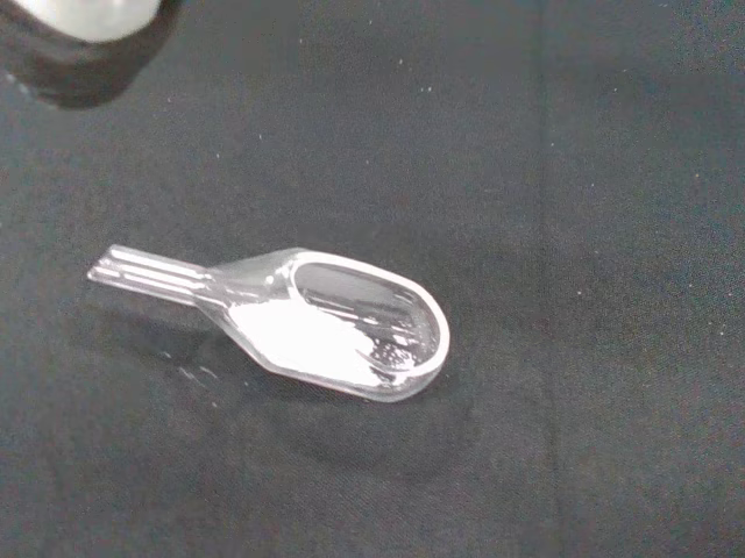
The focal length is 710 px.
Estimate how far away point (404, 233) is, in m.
0.246
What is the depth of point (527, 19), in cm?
35.5
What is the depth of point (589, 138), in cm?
29.1
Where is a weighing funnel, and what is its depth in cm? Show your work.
Pixel: (325, 333)
Endpoints: (254, 360), (285, 251)
Span in the image = sqrt((285 - 254)^2 + (360 - 251)^2) = 113 px
Physical span ≈ 3.2 cm
Depth = focal length * physical span / span in the image = 710 * 3.2 / 113 = 20.1 cm
